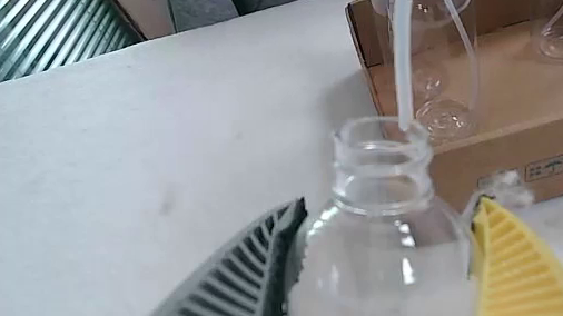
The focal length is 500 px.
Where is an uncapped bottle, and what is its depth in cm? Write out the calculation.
Position in the image: (376, 282)
Endpoints: (293, 246), (472, 256)
Apparent span = sqrt((472 - 293)^2 + (256 - 246)^2) = 179 px
Actual span ≈ 4.2 cm
Depth = focal length * actual span / apparent span = 500 * 4.2 / 179 = 11.7 cm
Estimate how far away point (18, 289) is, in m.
0.277
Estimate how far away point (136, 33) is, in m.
1.062
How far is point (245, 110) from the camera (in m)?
0.353
